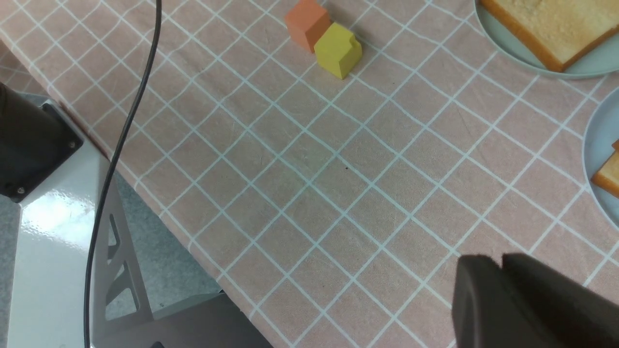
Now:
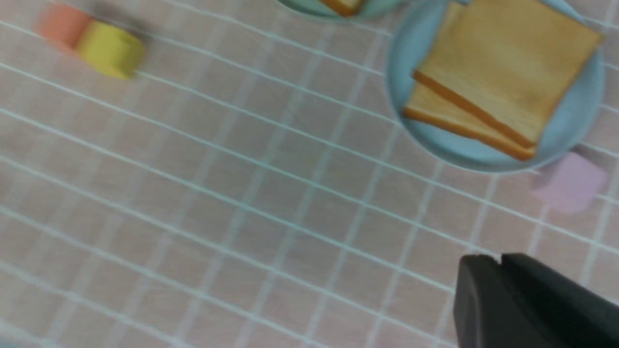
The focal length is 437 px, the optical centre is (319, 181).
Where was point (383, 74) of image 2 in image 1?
[581, 137]
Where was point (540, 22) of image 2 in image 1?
out of view
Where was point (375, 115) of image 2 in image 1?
[563, 172]
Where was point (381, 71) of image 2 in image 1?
[580, 134]
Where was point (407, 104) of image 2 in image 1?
[600, 171]
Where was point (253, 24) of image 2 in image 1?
[464, 59]
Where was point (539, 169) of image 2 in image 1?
out of view
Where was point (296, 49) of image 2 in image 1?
[498, 90]
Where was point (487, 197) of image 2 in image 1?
out of view
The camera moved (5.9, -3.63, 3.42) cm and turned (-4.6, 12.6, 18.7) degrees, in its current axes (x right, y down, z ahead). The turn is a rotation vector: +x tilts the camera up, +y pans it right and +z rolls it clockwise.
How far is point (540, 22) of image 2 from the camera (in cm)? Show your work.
Same point in image 1: out of view, so can't triangulate
Estimated depth ≈ 36.5 cm
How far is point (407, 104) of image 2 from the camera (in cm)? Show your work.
Same point in image 1: (600, 171)
Lens distortion: small
Without the rotation = (600, 171) rotated by (4.6, -12.6, -18.7) degrees = (462, 72)
Disparity in x = 462 − 407 = 55 px
Pixels from centre = 462 − 319 = 143 px
Depth = (focal length × move right − pixels from centre × move ahead) ÷ disparity = (437 × 5.9 − 143 × 3.42) ÷ 55 = (2578.3 − 489.06) ÷ 55 = 2089.24 ÷ 55 = 38.0 cm
